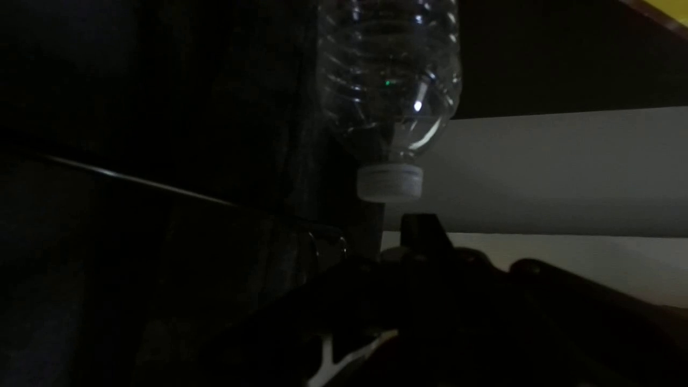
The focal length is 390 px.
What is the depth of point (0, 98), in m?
0.22
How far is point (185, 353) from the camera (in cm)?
19.6
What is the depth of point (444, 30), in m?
0.16
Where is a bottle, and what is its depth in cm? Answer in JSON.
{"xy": [388, 73], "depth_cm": 15.4}
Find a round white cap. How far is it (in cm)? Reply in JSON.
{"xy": [390, 181], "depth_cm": 15.4}
